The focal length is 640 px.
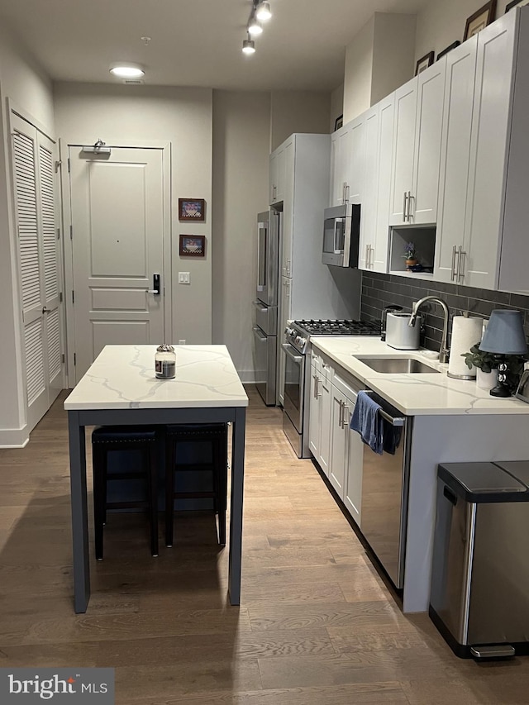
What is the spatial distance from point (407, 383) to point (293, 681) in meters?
1.34

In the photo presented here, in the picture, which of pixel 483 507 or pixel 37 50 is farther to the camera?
pixel 37 50

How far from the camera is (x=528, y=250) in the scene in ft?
8.22

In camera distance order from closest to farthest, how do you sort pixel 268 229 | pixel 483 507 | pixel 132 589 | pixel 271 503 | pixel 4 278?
pixel 483 507
pixel 132 589
pixel 271 503
pixel 4 278
pixel 268 229

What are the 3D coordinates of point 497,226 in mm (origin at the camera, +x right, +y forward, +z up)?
(906, 2508, 493)

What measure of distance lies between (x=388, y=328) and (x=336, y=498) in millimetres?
1086

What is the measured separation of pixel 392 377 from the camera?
10.0ft

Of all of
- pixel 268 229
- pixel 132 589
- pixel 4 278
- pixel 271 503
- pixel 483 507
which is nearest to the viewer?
pixel 483 507

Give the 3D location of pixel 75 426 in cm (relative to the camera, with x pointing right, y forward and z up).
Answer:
(-73, 250, -29)

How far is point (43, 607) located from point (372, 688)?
4.45 ft

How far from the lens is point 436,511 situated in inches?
102

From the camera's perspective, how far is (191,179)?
6227mm

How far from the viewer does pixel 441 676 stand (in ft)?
7.48

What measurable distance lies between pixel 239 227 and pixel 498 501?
473 cm

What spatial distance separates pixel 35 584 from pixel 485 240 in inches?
95.2

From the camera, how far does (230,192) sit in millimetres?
6480

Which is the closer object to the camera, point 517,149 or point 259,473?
point 517,149

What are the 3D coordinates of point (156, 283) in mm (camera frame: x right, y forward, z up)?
(-1057, 6312, 673)

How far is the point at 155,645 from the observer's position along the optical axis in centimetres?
242

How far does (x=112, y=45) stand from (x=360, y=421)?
11.9ft

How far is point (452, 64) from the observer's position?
2.86m

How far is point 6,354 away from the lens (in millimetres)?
4508

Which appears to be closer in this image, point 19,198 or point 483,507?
point 483,507
